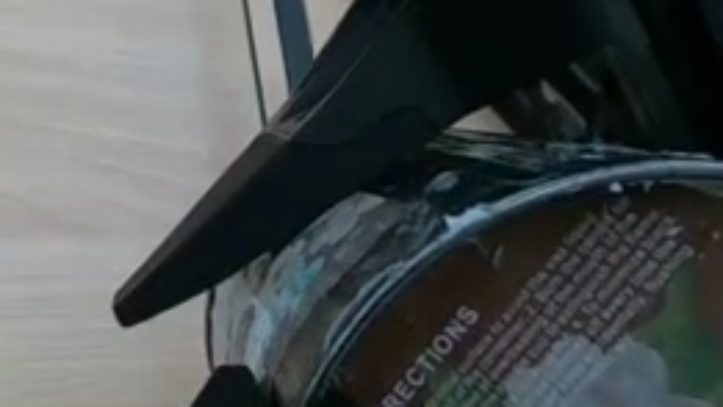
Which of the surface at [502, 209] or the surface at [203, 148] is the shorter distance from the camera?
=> the surface at [502, 209]
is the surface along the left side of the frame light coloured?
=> Yes, it's pale.
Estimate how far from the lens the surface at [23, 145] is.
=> 268 millimetres
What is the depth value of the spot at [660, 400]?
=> 120 millimetres
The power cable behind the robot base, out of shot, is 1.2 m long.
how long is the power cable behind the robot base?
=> The power cable is 1.2 m long.
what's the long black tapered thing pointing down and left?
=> A gripper finger
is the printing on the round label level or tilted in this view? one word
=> Tilted
